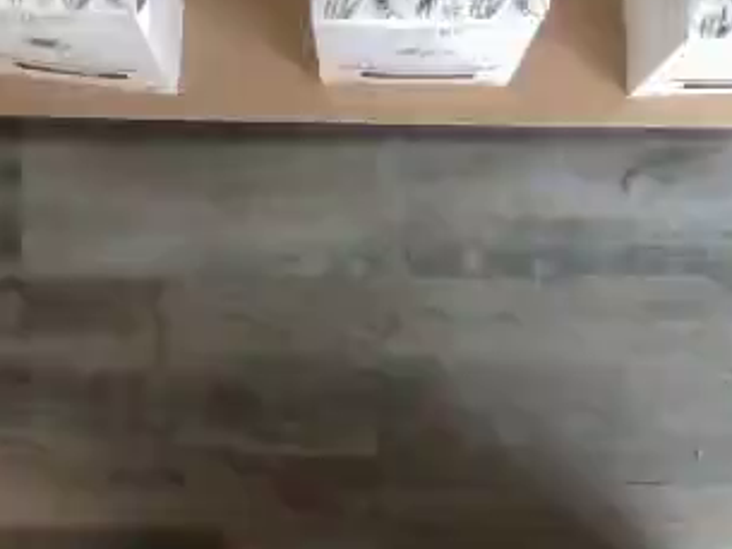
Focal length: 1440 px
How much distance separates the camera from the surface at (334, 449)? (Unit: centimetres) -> Close to 99.4 cm.
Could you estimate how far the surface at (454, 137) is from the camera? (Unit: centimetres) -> 101.3 cm from the camera.
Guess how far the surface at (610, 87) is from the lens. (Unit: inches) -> Its depth is about 37.1 in.
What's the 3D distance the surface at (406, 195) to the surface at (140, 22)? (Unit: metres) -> It's about 0.286 m.
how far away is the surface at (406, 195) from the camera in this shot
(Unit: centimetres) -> About 101.0 cm.
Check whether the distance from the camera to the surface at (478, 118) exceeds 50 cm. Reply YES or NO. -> YES.
